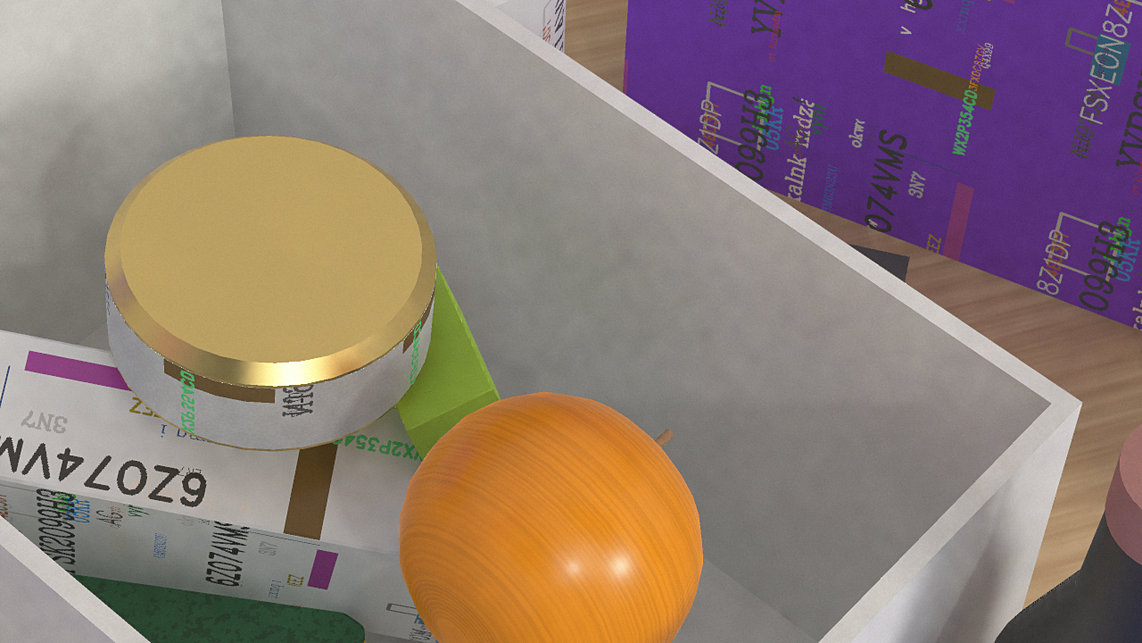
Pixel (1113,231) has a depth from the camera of 34.2 inches.
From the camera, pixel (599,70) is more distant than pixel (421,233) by 9.1 inches.
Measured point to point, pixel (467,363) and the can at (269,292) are 2.3 inches apart.
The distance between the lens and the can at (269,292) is 28.0 inches.
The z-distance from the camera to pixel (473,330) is 33.6 inches.
